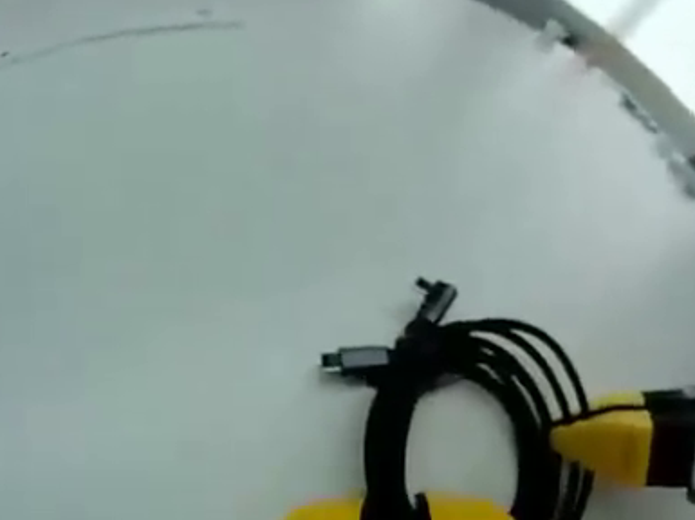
Input: Of point (109,226) and the white table at (183,159), which one is farther from the camera?
Output: the white table at (183,159)
Input: Give me the difference in range between point (567,161) and point (165,82), the first being farther. A rough figure will do.
Output: roughly 127 millimeters
Input: how far is it the white table at (183,159) to point (114,445)
A rough figure will do.
Output: roughly 135 millimeters
Input: Not the pixel distance, the real one: how far is point (594,414) from point (109,226)? A rough figure will do.
Output: roughly 224 millimeters
Input: How distant is point (163,188) from point (567,161)? A rough figure will do.
Output: roughly 363 millimeters
Input: What's the camera's distance to point (114,445)? A rough figure will do.
Output: roughly 98 millimeters
Input: How far off is point (594,414) from whoever took this picture? A rough figure will do.
Output: roughly 128 millimeters
Input: Compare the depth of point (163,188) and point (370,168). Which is farther?
Output: point (370,168)
